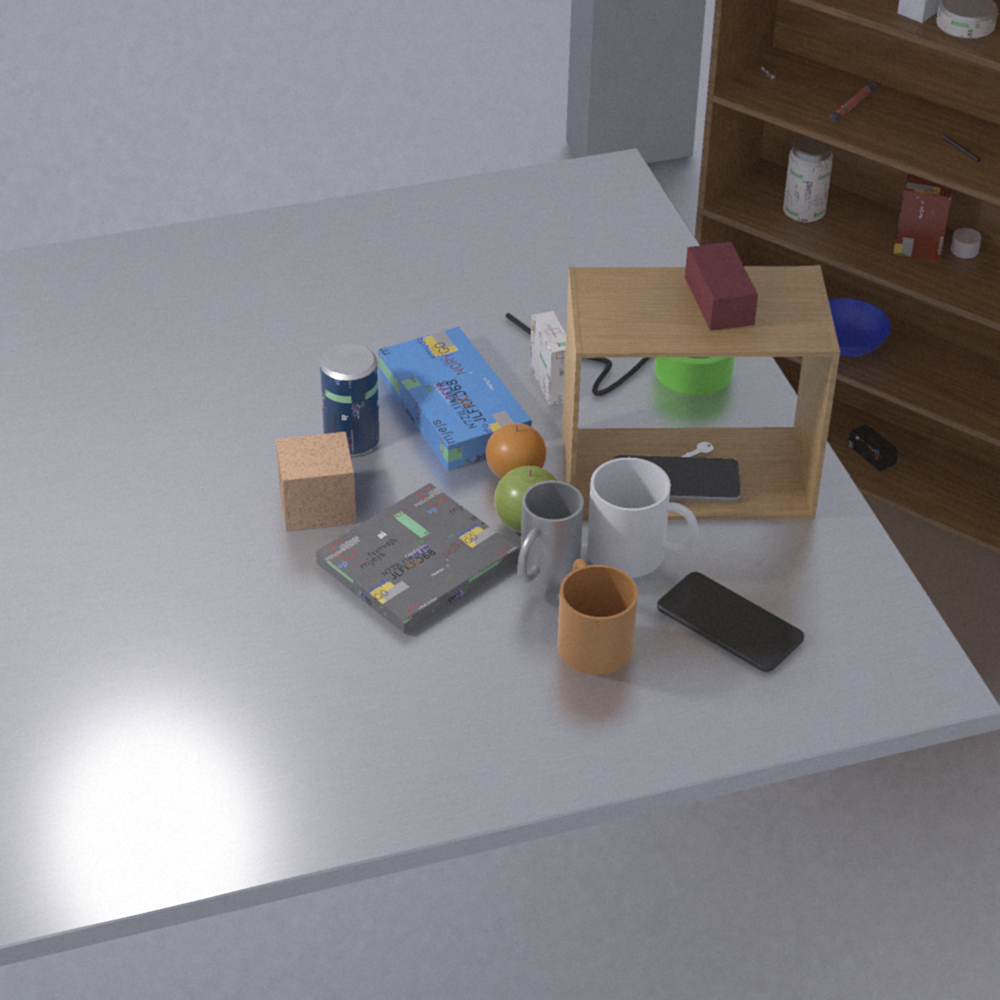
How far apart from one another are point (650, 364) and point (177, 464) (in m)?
0.596

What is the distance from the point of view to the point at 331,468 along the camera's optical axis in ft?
7.970

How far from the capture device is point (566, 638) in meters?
2.293

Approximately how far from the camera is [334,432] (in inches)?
100.05

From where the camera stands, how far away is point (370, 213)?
2.936 m

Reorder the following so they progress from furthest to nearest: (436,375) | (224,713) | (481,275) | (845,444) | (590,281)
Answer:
(845,444), (481,275), (436,375), (590,281), (224,713)

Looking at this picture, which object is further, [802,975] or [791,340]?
[802,975]

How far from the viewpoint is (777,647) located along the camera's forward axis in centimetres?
232.8

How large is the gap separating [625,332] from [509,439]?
8.60 inches

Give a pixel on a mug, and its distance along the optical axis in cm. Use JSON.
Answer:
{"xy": [632, 517], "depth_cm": 235.6}

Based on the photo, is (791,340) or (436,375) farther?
(436,375)

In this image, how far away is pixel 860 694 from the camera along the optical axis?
2290 mm

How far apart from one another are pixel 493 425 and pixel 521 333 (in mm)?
233

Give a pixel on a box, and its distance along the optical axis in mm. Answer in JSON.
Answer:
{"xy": [449, 394], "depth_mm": 2590}

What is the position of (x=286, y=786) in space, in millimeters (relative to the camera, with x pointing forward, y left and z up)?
(2186, 214, -287)

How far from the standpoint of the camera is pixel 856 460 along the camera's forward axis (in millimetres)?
3796

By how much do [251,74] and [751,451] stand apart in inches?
97.90

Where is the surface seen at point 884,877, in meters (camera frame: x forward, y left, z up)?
(3.132, -0.552, -0.542)

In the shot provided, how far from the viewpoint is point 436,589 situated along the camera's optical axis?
2.370 meters
